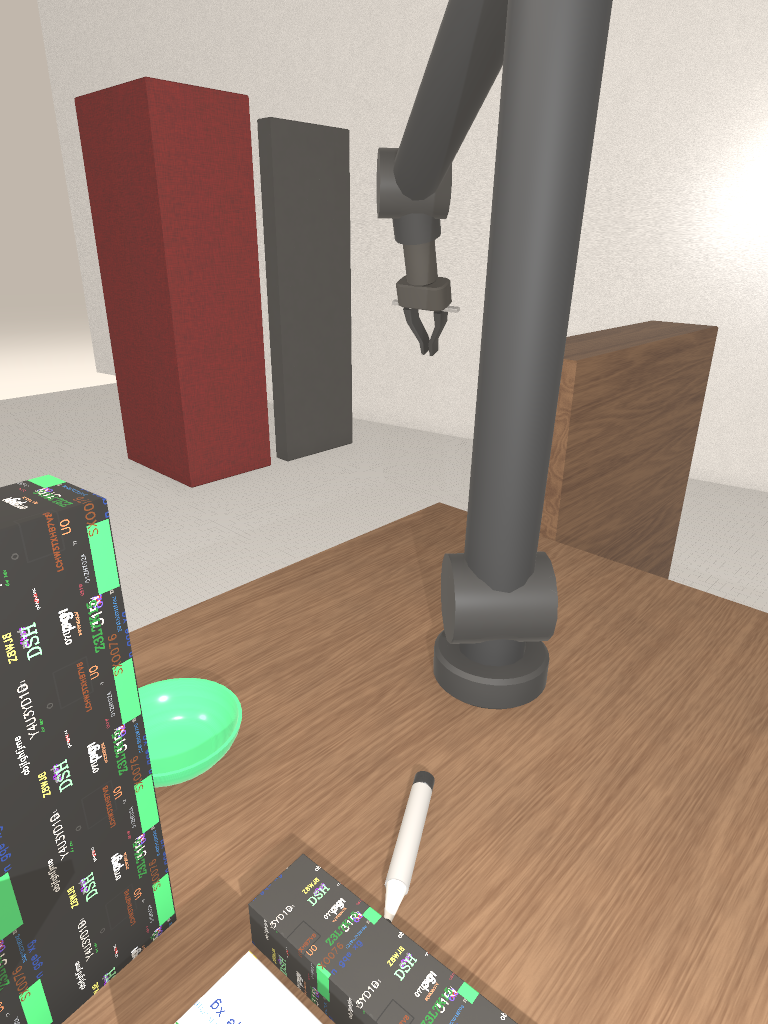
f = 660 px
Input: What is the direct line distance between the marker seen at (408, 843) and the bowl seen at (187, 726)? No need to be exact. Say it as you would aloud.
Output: Twenty-four centimetres
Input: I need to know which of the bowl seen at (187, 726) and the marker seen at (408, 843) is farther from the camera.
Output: The bowl
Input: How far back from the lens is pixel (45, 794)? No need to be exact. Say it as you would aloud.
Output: Thirty-three centimetres
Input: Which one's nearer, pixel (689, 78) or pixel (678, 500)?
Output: Pixel (678, 500)
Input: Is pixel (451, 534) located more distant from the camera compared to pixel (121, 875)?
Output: Yes
